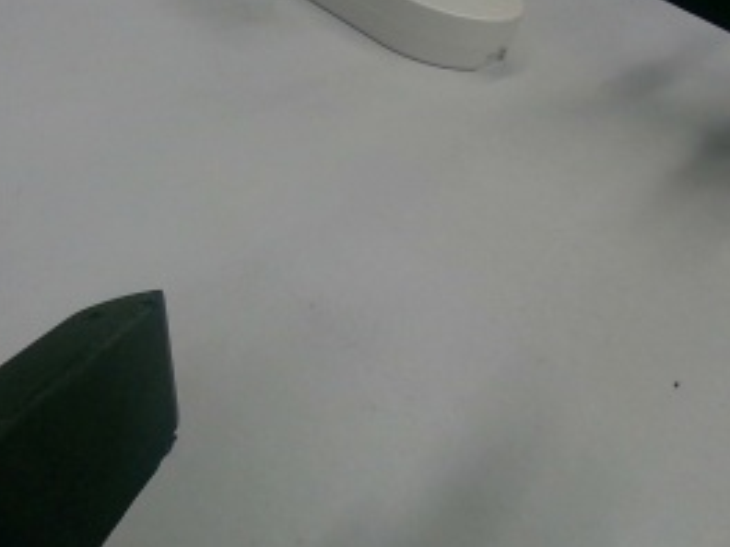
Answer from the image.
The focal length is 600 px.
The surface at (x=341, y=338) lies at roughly 19.0 centimetres from the camera.
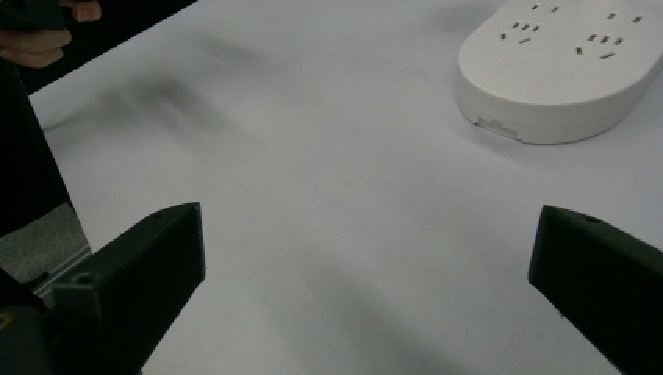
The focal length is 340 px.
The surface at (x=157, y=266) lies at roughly 7.4 centimetres from the camera.
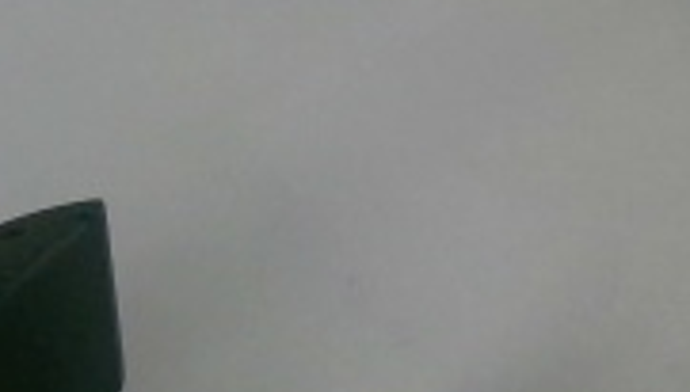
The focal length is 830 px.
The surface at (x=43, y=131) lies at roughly 20.0 centimetres from the camera.
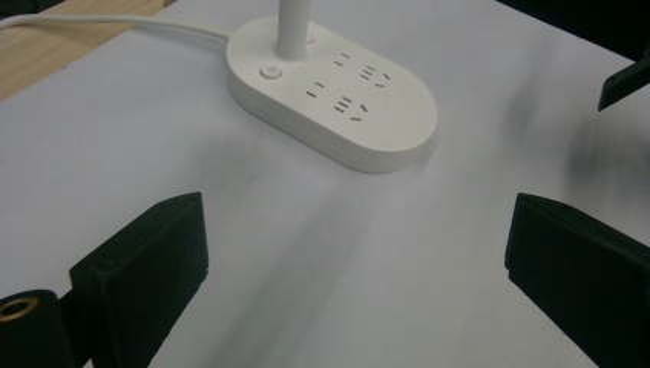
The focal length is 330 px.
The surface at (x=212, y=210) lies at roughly 22.4 centimetres from the camera.
